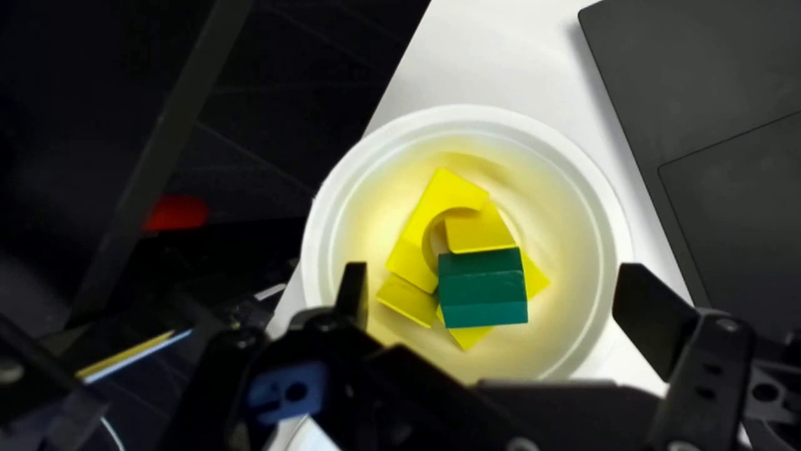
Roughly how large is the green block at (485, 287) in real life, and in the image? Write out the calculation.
Actual size ≈ 4.0 cm
Edge pixels: (439, 292), (524, 284)
Apparent size = √((524 − 439)² + (292 − 284)²) = 85 px
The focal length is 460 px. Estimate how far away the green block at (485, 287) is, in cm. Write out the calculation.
Distance from the camera = focal length × actual size / apparent size = 460 × 4.0 / 85 = 21.6 cm
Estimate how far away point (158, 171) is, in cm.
14.4
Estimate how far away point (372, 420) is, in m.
0.098
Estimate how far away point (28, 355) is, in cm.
11.3
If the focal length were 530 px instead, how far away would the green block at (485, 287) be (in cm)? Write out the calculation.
Distance from the camera = focal length × actual size / apparent size = 530 × 4.0 / 85 = 24.9 cm
